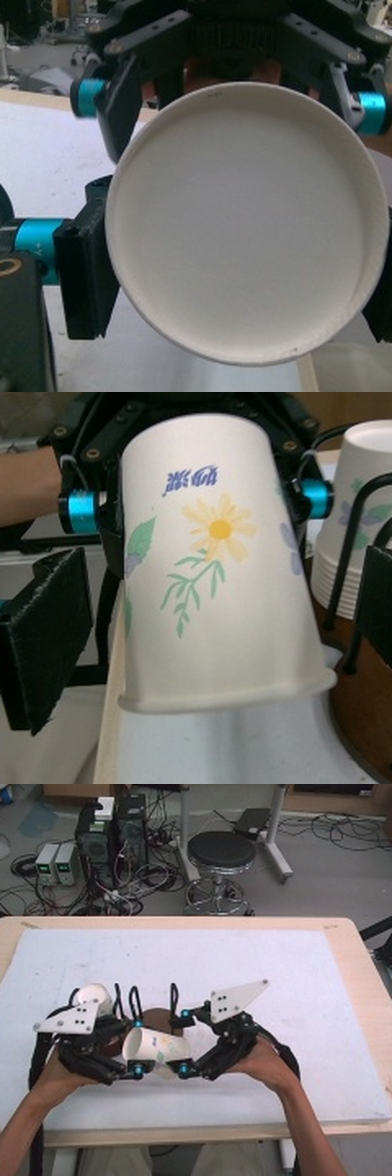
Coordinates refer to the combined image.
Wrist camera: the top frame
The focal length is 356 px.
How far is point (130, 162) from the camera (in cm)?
6.8
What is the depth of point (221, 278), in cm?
6.9
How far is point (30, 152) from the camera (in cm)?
42.8
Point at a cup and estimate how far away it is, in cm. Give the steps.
Pixel: (245, 221)
Opposite edges: (142, 315), (350, 133)
Apparent span = √((350 − 142)² + (315 − 133)²) = 276 px
Actual span ≈ 5.1 cm
Depth = focal length × actual span ÷ apparent span = 356 × 5.1 ÷ 276 = 6.6 cm
